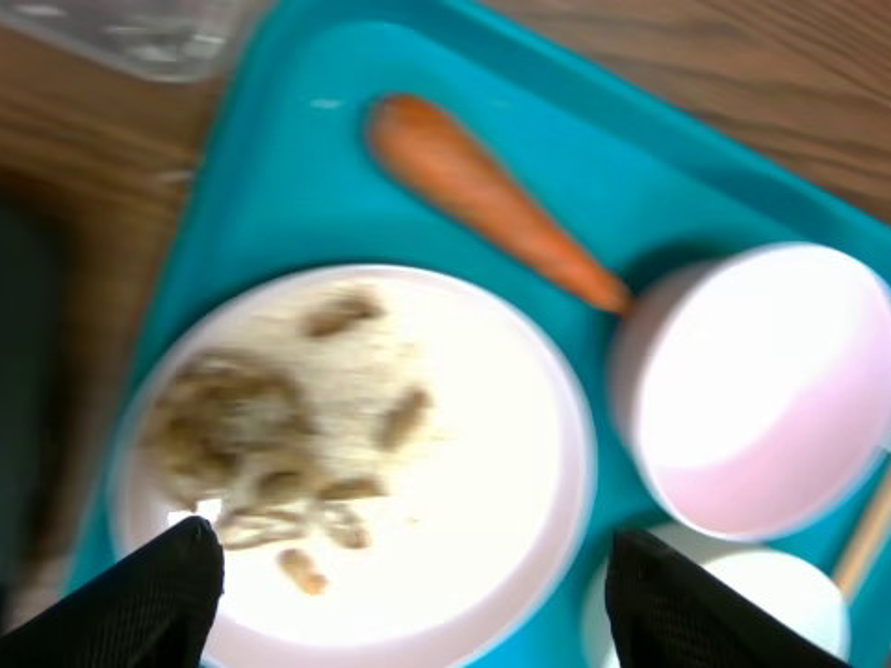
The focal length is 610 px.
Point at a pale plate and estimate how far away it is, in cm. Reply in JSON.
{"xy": [433, 501], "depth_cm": 25.6}
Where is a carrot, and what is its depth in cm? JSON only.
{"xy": [498, 205], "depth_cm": 21.4}
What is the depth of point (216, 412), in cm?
22.0
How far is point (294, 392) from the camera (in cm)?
22.8
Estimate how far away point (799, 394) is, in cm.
27.3
